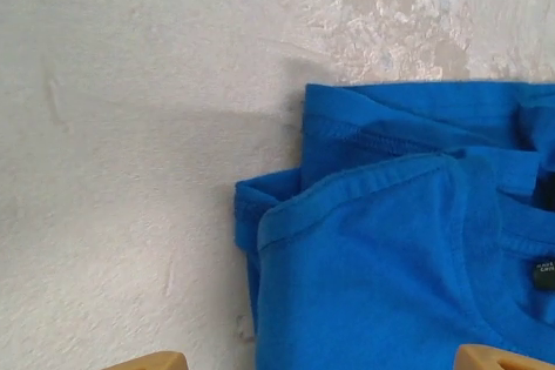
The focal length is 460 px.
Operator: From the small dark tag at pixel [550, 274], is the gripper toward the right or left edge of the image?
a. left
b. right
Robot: a
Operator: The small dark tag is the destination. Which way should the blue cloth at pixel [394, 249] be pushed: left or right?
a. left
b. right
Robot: b
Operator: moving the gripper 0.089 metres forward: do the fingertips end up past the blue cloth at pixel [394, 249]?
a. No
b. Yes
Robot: b
